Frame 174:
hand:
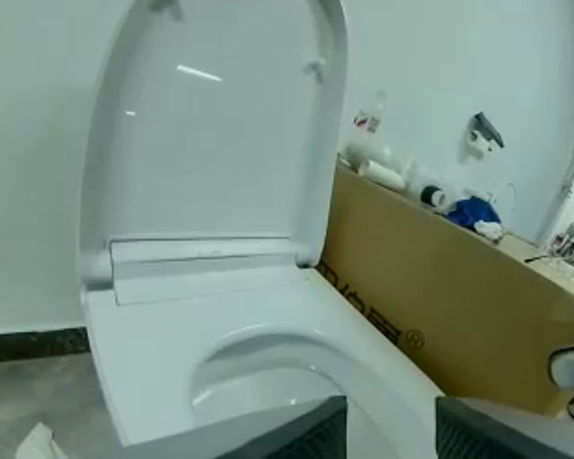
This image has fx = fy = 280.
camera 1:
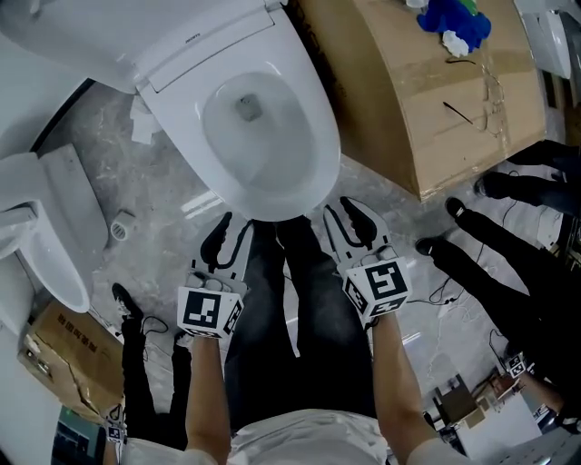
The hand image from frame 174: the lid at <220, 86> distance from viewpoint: 16.4 inches
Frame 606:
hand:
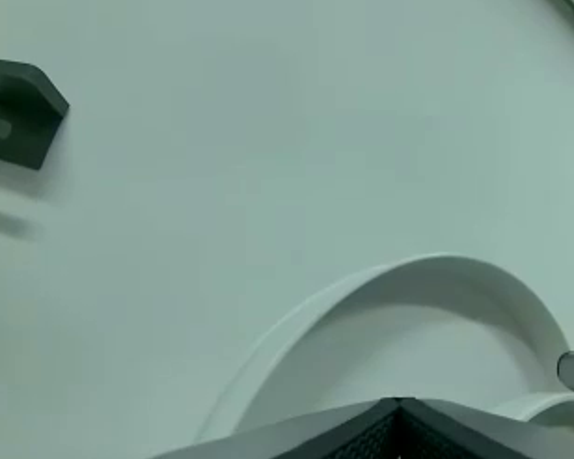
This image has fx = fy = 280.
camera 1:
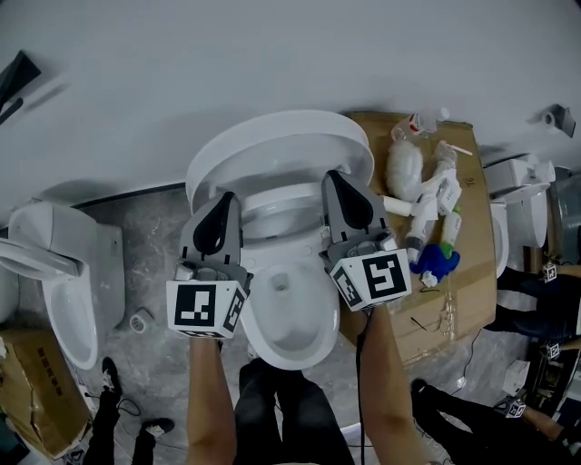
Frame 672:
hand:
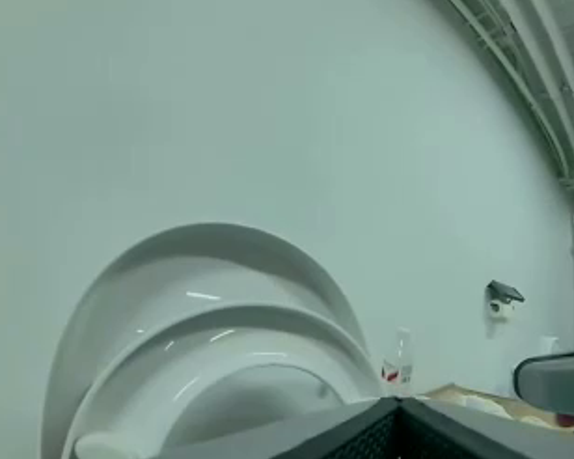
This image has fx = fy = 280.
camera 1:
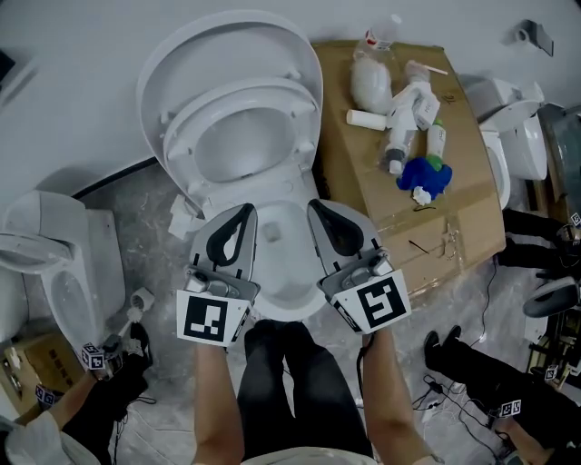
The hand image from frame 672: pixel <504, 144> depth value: 52.5 inches
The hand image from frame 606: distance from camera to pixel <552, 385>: 6.3 inches
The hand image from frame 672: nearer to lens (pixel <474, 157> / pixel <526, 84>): Pixel <474, 157>
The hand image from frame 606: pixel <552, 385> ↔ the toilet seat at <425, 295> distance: 7.2 inches
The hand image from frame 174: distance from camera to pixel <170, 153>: 16.1 inches
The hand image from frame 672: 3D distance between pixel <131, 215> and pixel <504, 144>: 71.4 inches
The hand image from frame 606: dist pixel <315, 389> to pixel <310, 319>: 1.9 inches
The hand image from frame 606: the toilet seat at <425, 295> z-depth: 6.5 inches
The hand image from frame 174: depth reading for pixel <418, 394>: 11.7 inches
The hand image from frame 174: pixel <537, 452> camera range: 1.5 inches
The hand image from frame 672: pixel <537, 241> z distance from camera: 55.9 inches
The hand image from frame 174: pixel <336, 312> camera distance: 17.1 inches
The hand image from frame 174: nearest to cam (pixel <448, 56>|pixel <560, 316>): Pixel <560, 316>
